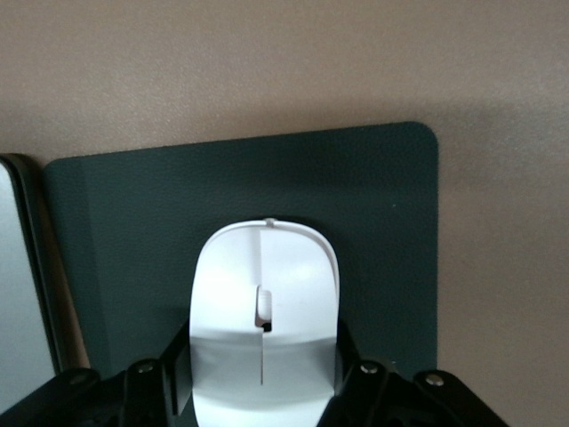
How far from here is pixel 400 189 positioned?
140mm

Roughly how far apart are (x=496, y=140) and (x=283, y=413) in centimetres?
14.2

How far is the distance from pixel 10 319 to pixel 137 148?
0.09 metres

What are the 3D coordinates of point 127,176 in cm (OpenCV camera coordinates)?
(-6.5, -1.7, 14.0)

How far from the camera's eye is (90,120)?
13.6 centimetres

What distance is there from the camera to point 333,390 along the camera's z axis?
0.14m

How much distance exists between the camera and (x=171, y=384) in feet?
0.38

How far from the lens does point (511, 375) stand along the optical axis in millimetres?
161

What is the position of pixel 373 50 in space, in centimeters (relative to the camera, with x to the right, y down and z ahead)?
(3.3, -6.3, 12.9)

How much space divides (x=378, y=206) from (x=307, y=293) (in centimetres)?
4.6

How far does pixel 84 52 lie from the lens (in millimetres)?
130

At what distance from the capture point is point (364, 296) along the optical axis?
15.1 centimetres

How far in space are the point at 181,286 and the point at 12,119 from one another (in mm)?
95

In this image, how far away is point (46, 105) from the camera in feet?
0.44
